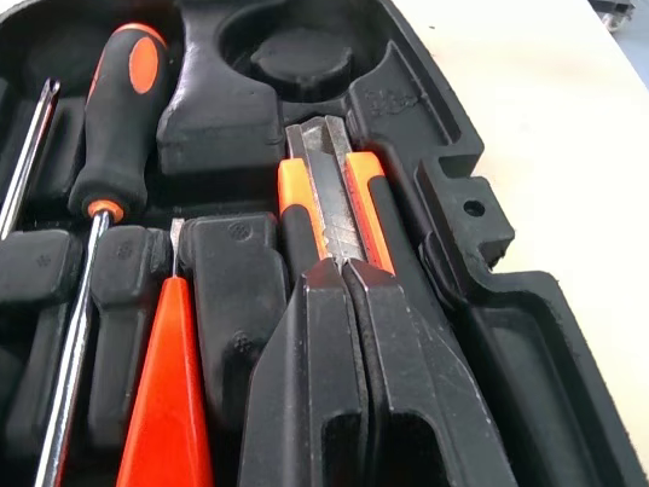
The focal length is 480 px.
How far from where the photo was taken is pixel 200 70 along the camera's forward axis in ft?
0.480

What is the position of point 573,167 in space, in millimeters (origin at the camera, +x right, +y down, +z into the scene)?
(84, -26, 166)

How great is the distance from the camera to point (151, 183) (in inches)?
5.09

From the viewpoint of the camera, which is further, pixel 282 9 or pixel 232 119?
pixel 282 9

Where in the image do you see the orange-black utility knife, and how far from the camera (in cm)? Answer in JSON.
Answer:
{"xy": [326, 191], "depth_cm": 12.6}

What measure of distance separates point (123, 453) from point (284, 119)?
0.100 m

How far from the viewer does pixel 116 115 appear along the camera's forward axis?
0.131 m

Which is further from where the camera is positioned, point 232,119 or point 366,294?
point 232,119

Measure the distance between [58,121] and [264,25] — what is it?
0.080 metres

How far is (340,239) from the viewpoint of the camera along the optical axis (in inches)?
4.60

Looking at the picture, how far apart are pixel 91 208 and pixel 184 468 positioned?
0.071 meters

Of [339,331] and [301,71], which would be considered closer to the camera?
[339,331]

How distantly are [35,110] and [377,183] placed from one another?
10.3 cm

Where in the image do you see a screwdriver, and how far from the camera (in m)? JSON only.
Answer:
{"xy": [122, 105], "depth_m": 0.133}

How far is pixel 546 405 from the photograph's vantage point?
87 millimetres

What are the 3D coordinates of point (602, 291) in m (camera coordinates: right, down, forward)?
(0.077, 0.013, 0.134)

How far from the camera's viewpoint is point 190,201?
13.3cm

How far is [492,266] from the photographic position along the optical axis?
0.110 meters

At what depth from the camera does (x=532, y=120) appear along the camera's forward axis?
0.182m
